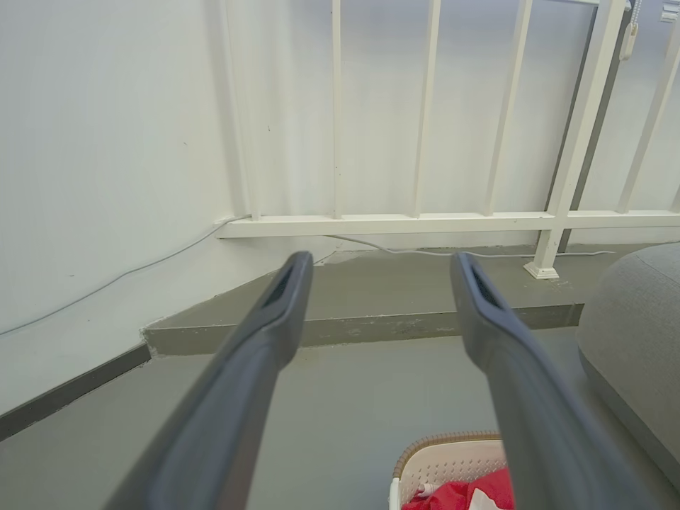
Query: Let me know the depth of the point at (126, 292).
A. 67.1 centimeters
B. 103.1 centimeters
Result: A
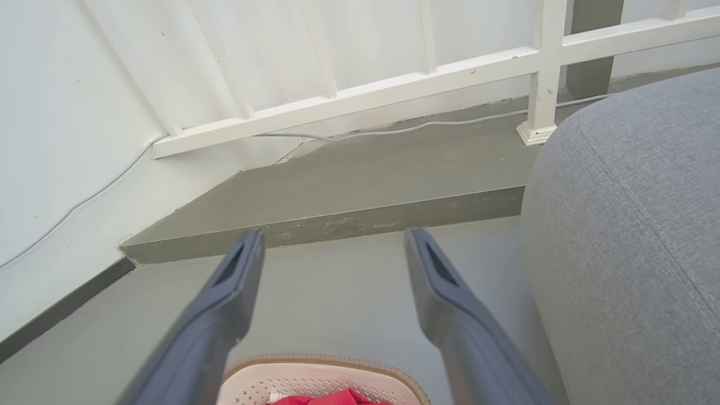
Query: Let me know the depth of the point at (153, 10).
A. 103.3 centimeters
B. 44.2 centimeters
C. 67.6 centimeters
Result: C
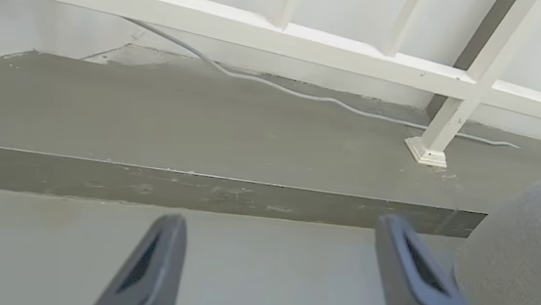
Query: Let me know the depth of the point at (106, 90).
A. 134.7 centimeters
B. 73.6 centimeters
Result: B
